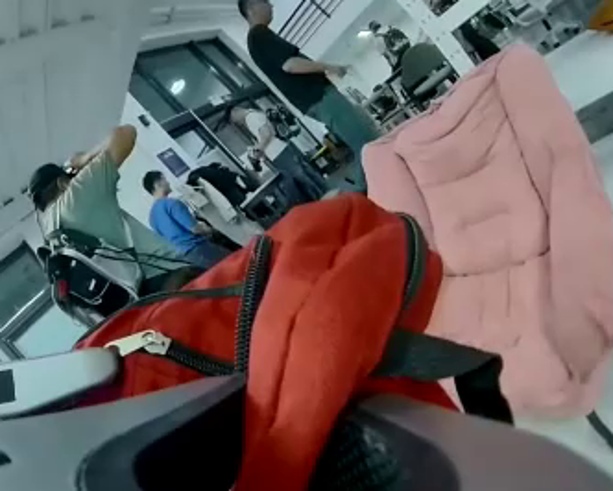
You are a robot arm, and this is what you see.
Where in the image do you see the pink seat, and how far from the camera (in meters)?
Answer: x=514, y=213, 0.7 metres
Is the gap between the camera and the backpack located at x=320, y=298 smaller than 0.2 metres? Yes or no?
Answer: yes
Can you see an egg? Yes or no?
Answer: no
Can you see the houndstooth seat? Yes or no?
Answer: no
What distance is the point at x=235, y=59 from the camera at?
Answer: ~5.5 metres
